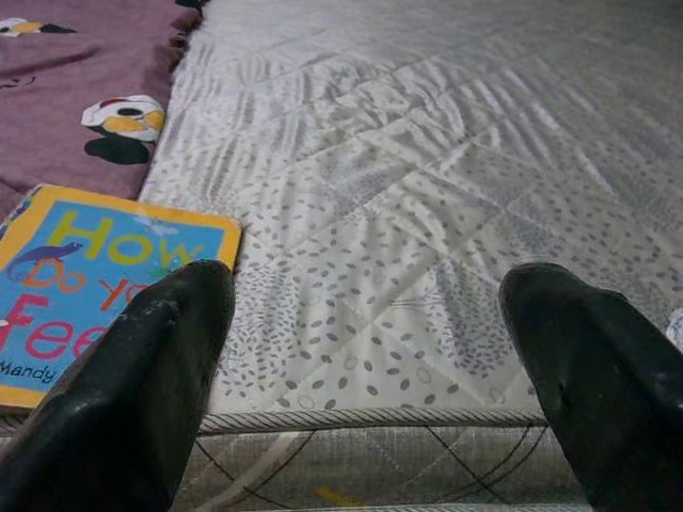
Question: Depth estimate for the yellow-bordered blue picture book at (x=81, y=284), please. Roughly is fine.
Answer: 297 millimeters

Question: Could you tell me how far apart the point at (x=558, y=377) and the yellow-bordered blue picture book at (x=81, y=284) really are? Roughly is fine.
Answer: 310 millimeters

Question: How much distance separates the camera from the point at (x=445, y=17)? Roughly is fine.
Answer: 865 millimeters

